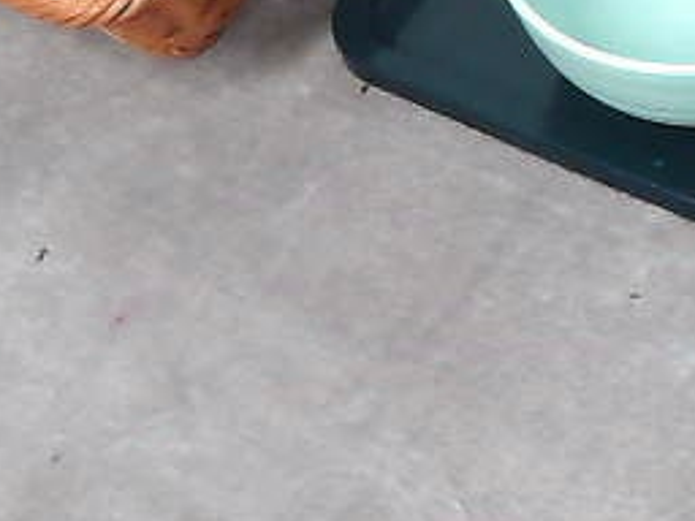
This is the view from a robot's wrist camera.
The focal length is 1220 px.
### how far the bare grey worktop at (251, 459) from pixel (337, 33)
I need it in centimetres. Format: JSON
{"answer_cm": 15.0}

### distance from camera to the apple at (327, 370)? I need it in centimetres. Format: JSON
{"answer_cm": null}

